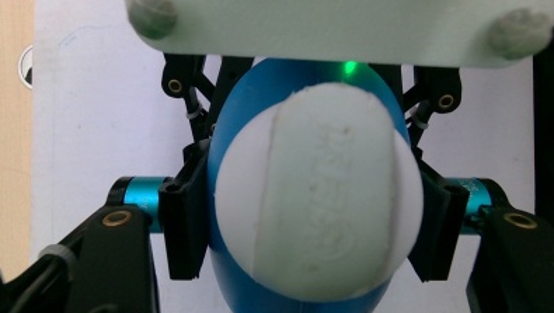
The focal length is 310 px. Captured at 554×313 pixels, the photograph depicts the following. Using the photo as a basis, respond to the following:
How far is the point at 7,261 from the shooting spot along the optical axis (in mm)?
332

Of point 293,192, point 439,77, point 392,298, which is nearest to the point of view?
point 293,192

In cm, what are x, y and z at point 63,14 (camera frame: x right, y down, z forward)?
(-22.5, -14.9, 31.3)

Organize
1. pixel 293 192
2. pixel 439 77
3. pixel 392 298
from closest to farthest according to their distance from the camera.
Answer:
pixel 293 192 → pixel 439 77 → pixel 392 298

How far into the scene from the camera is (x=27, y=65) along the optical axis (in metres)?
0.334

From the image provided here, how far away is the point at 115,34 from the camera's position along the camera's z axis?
1.020 ft

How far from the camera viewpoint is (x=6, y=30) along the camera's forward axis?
338 mm

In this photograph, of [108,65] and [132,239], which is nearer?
[132,239]

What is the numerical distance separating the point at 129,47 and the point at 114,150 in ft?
0.356

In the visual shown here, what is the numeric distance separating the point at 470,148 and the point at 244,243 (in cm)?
30.4

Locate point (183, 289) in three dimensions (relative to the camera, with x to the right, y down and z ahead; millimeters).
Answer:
(-95, 134, 305)

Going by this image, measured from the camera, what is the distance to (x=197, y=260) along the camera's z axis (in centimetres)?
8.5

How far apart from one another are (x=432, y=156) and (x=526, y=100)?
105 mm

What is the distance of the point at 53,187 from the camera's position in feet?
1.022

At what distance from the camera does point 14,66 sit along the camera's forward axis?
337 mm

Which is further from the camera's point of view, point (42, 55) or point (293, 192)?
point (42, 55)

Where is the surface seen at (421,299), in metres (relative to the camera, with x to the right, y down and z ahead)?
(0.140, 0.138, 0.295)

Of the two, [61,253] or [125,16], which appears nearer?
[61,253]

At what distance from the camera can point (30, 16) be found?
1.102 feet

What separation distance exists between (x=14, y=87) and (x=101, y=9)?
0.139 metres

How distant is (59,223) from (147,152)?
0.394 feet

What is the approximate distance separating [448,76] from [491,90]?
233mm

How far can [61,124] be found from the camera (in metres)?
0.312
